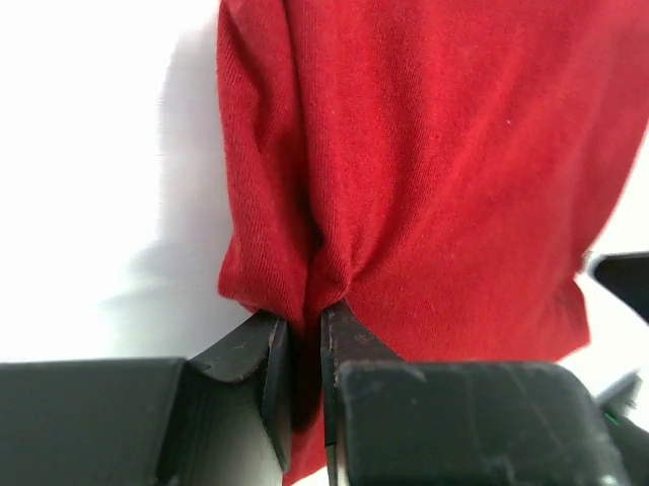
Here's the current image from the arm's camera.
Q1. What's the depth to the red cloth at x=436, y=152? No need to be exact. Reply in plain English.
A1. Along the camera's viewing axis, the red cloth at x=436, y=152 is 16 centimetres out.

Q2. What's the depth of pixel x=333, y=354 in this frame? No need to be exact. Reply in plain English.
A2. The z-distance from the camera to pixel x=333, y=354 is 8 centimetres.

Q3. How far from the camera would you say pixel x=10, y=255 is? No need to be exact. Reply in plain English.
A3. From the viewpoint of this photo, pixel x=10, y=255 is 10 centimetres away.

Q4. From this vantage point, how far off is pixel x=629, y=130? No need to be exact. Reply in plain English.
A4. The distance from the camera to pixel x=629, y=130 is 24 centimetres.

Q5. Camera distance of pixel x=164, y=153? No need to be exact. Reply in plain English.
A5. Relative to the camera, pixel x=164, y=153 sits at a depth of 11 centimetres.

